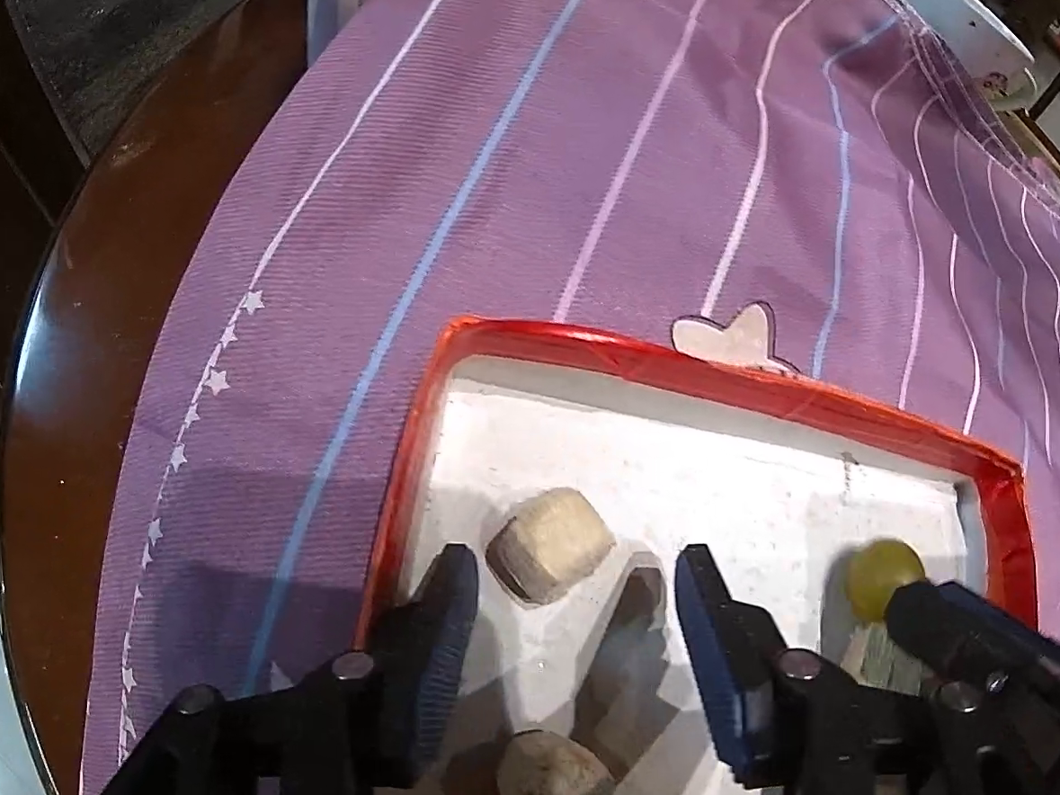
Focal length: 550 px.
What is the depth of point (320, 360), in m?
0.132
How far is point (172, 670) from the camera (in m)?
0.101
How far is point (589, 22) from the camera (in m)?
0.158
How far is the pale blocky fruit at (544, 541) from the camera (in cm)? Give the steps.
Actual span ≈ 2.2 cm
Edge pixels: (516, 505), (576, 583)
Span in the image = sqrt((576 - 516)^2 + (583 - 505)^2) = 98 px
Distance from the camera = focal length * actual span / span in the image = 550 * 2.2 / 98 = 12.3 cm
